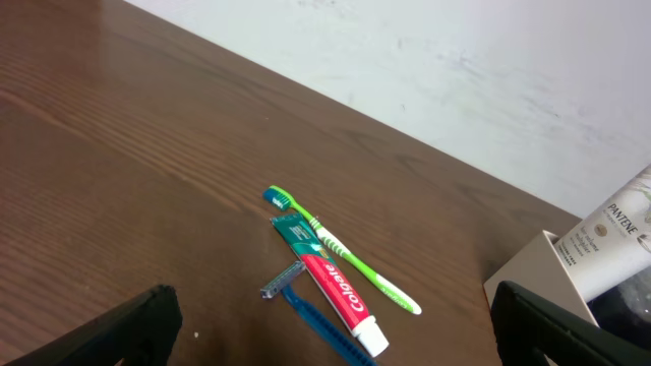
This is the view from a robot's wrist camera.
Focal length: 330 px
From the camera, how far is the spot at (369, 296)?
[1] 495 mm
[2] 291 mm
2
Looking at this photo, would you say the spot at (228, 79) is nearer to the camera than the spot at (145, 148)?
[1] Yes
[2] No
2
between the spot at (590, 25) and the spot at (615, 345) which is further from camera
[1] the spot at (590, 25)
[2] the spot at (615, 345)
1
